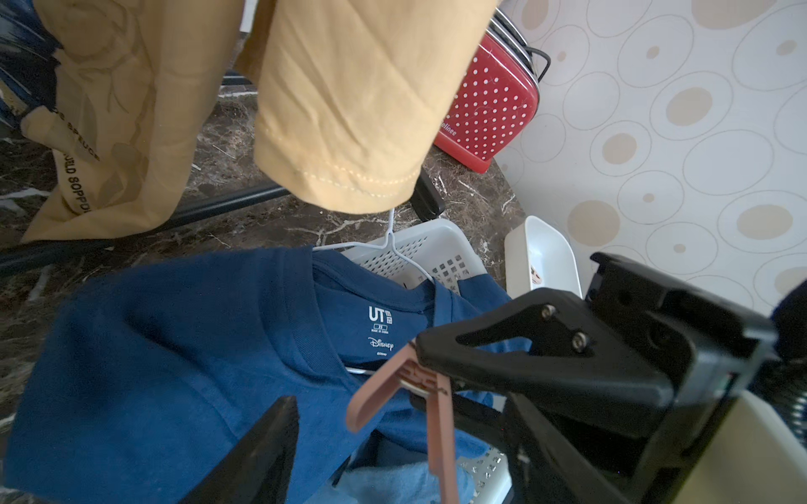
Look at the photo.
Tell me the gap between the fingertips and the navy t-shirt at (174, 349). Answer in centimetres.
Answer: 15.1 centimetres
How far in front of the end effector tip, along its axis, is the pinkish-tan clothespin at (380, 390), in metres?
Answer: 0.009 metres
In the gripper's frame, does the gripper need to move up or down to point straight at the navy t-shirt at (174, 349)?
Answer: down
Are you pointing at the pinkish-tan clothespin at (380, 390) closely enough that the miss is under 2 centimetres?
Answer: yes
